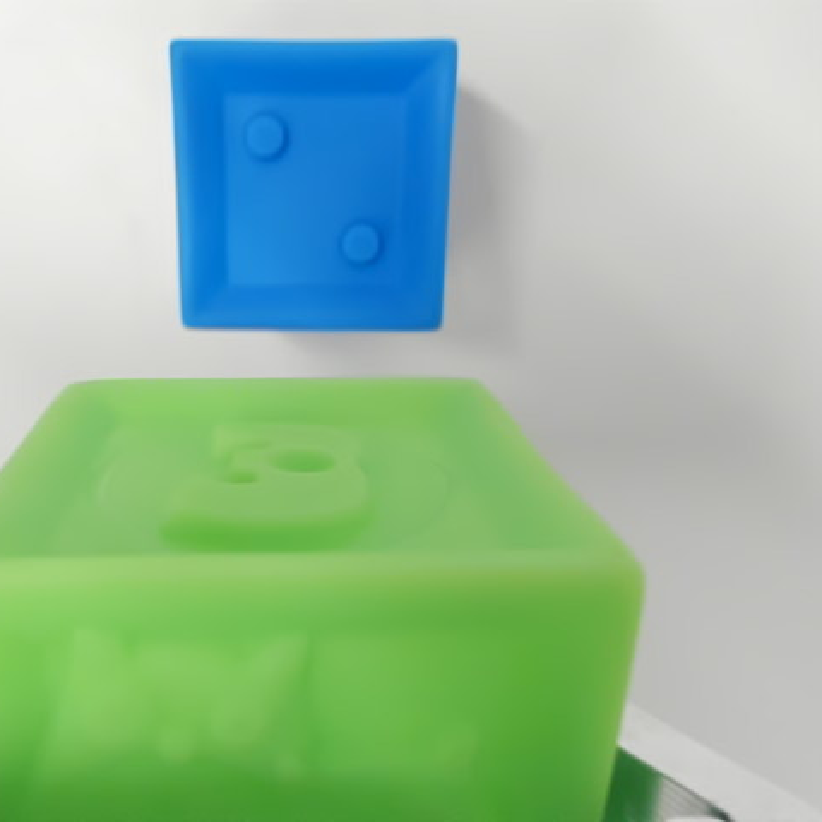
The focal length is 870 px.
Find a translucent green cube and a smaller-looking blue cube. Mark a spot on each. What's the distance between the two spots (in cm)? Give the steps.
Translucent green cube: at (232, 600), depth ≈ 7.2 cm
Smaller-looking blue cube: at (315, 144), depth ≈ 17.1 cm
Difference in the image plane ≈ 6.9 cm
Depth difference = 17.1 - 7.2 = 9.9 cm
Total distance = √(difference in the image plane² + depth difference²) = √(6.9² + 9.9²) = 12.1 cm
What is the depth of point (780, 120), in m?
0.21
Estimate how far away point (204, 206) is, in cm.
17.3
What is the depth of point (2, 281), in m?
0.22
